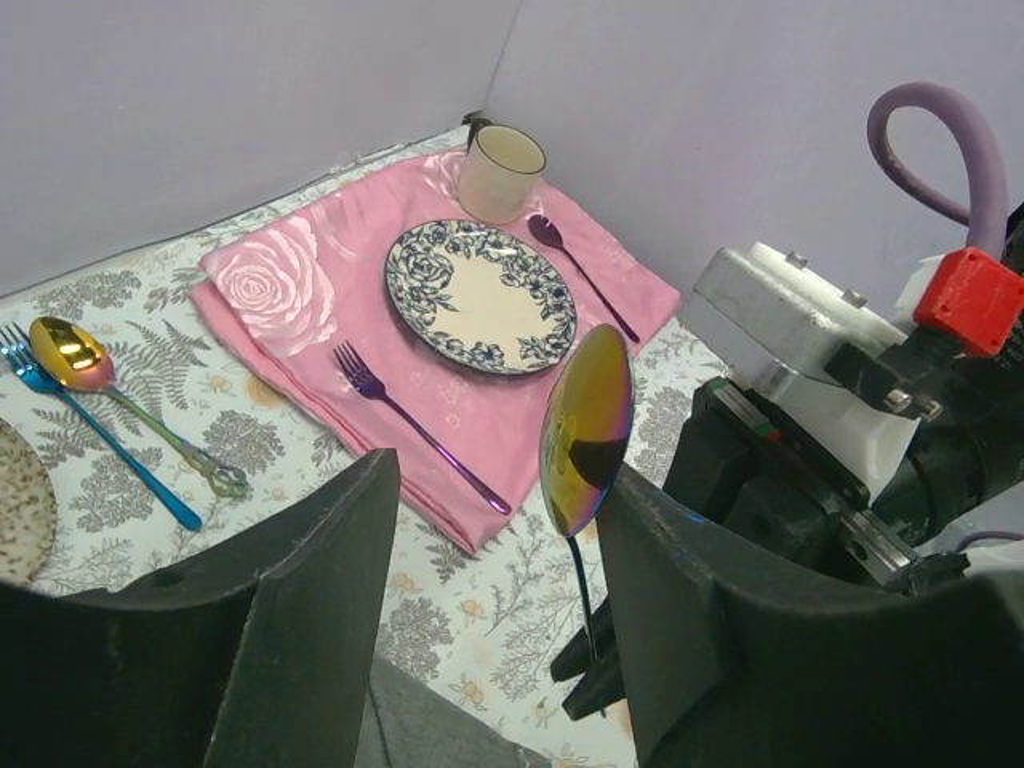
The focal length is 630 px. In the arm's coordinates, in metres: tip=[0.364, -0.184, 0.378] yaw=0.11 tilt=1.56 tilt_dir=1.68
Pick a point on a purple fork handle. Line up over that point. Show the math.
Purple fork handle: pixel (500, 504)
Spot straight below the gripper: (306, 738)
Gap right in the image ≈ 0.129 m
Gap up in the image ≈ 0.192 m
Image right, in the arm's axes = (cos(yaw), sin(yaw)) = (cos(0.11), sin(0.11)) = (0.994, 0.110)
Image up, in the arm's axes = (-sin(yaw), cos(yaw)) = (-0.110, 0.994)
Move = gap right × image right + gap up × image up = 0.129 × (0.994, 0.110) + 0.192 × (-0.110, 0.994) = (0.107, 0.205) m
New position = tip + move = (0.364, -0.184) + (0.107, 0.205) = (0.471, 0.021) m
Distance to move = √(0.107² + 0.205²) = 0.231 m
Lined up already (within 0.02 m)? 0.231 ≥ 0.02, so no
